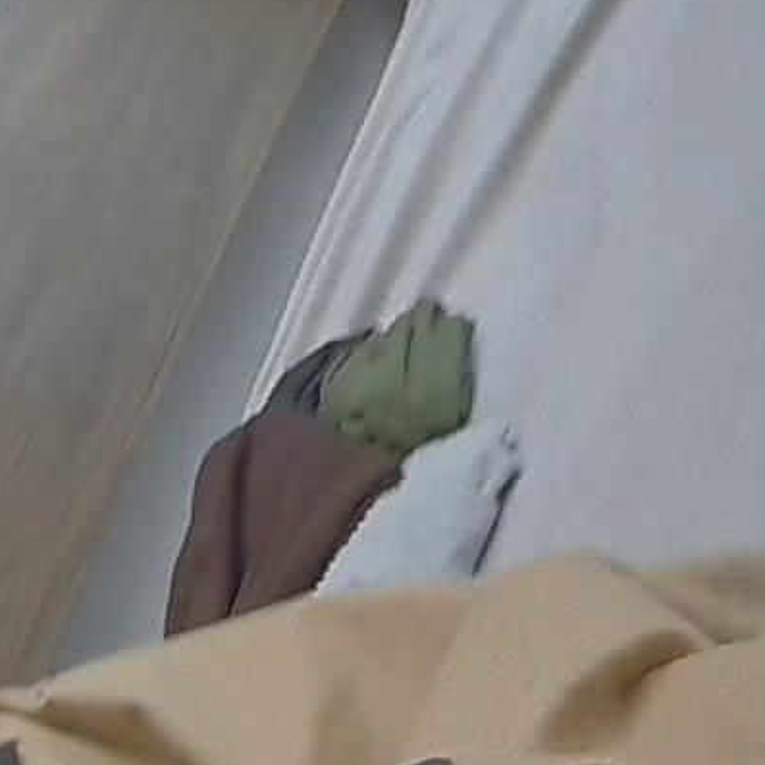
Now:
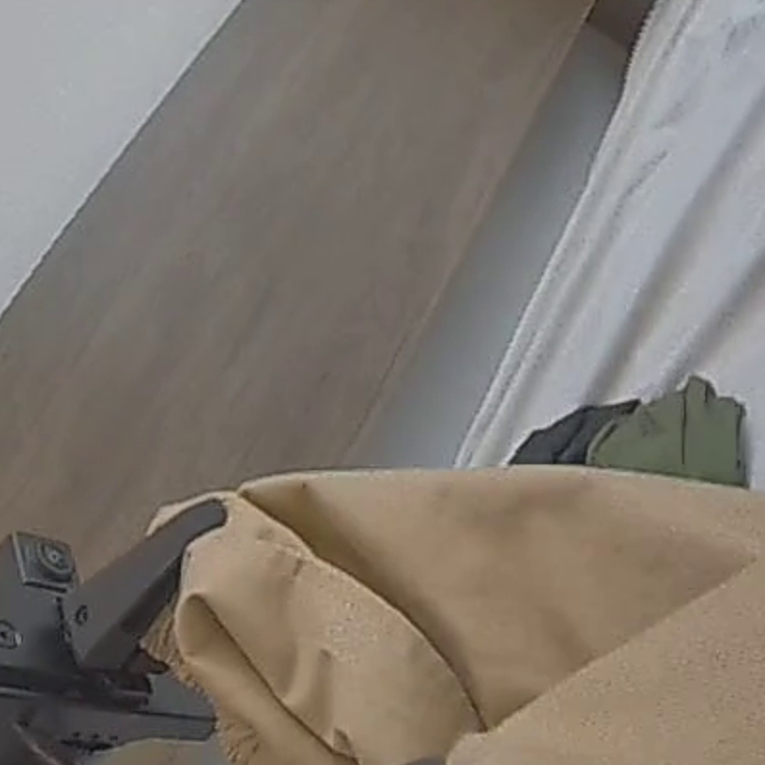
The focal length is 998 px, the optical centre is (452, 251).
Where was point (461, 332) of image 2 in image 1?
[251, 288]
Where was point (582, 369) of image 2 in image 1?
[346, 307]
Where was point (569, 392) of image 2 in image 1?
[331, 331]
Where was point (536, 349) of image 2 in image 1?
[312, 297]
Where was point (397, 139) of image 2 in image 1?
[172, 98]
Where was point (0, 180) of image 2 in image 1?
out of view
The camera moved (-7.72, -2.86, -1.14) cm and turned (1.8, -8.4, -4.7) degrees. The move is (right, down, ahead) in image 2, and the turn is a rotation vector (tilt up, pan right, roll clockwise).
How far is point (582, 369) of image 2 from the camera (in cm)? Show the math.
In image 1: (346, 307)
Lens distortion: small
Without the rotation = (346, 307) rotated by (-1.8, 8.4, 4.7) degrees = (487, 335)
Shift in x = 487 - 582 = -95 px
Pixels from centre = 487 - 452 = 35 px
Depth = (focal length × move right - pixels from centre × move ahead) / shift = (998 × (-7.72) - 35 × (-1.14)) / (-95) = (-7704.56 - (-39.9)) / (-95) = -7664.66 / (-95) = 80.7 cm
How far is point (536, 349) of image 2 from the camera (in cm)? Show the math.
In image 1: (312, 297)
Lens distortion: small
Without the rotation = (312, 297) rotated by (-1.8, 8.4, 4.7) degrees = (454, 322)
Shift in x = 454 - 536 = -82 px
Pixels from centre = 454 - 452 = 2 px
Depth = (focal length × move right - pixels from centre × move ahead) / shift = (998 × (-7.72) - 2 × (-1.14)) / (-82) = (-7704.56 - (-2.28)) / (-82) = -7702.28 / (-82) = 93.9 cm
